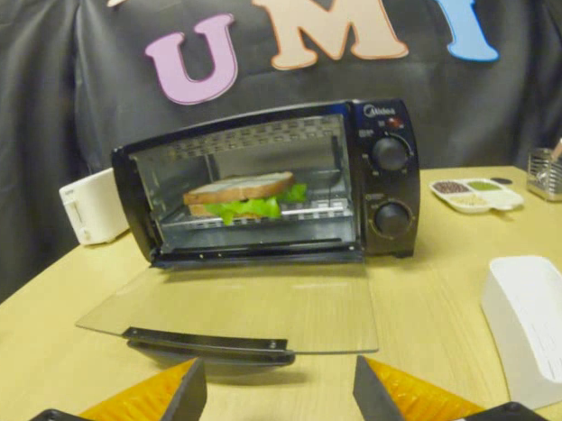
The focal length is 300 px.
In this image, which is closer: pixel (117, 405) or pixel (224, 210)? pixel (117, 405)
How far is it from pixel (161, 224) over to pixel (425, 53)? 748 mm
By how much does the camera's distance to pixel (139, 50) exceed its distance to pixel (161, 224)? 374 mm
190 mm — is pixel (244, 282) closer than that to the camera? no
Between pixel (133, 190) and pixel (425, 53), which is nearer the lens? pixel (133, 190)
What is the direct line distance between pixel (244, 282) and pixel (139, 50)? 911 mm
